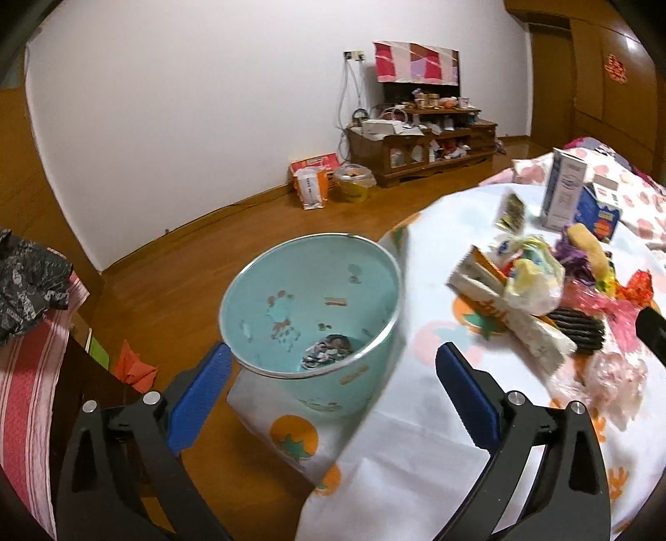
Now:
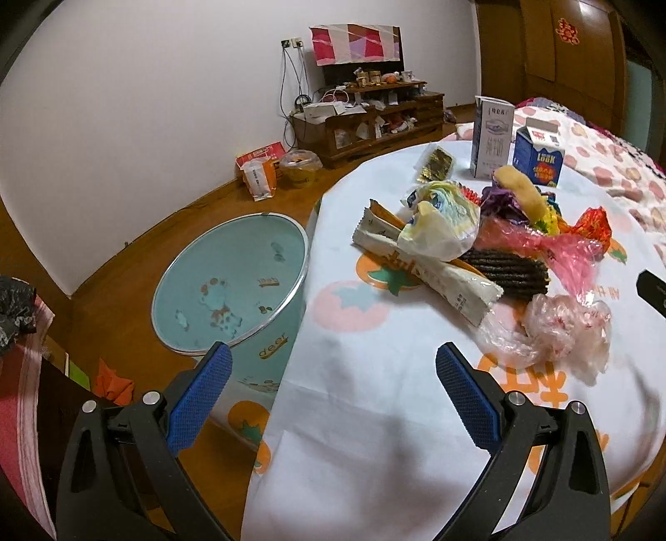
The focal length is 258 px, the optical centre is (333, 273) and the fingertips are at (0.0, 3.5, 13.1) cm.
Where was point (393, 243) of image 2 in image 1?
[492, 292]
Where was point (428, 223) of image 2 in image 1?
[534, 282]
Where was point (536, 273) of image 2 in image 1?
[596, 330]
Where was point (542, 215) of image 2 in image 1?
[604, 276]
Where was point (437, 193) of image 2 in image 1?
[531, 249]
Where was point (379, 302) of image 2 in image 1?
[474, 345]
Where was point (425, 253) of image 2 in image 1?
[525, 307]
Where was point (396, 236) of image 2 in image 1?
[496, 287]
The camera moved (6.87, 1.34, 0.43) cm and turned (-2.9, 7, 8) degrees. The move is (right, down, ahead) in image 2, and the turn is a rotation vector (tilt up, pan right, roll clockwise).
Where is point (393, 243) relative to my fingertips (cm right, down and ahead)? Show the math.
In image 1: (492, 292)
Lens distortion: too large to triangulate
Depth by eye ≈ 22.2 cm
Right of the camera ≈ 5.4 cm
Down from the camera ≈ -2.7 cm
From the fingertips = (right, down, depth) − fingertips = (5.4, -2.7, 22.2) − (0.0, 3.5, 13.1) = (5.4, -6.2, 9.1) cm
Would closing now pinch that exact spot? no
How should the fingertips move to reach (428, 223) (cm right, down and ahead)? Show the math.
In image 1: (534, 282)
Lens distortion: too large to triangulate
Depth by eye ≈ 16.9 cm
Right of the camera ≈ 6.7 cm
Down from the camera ≈ -3.5 cm
From the fingertips = (right, down, depth) − fingertips = (6.7, -3.5, 16.9) − (0.0, 3.5, 13.1) = (6.7, -7.0, 3.8) cm
Would closing now pinch that exact spot? no
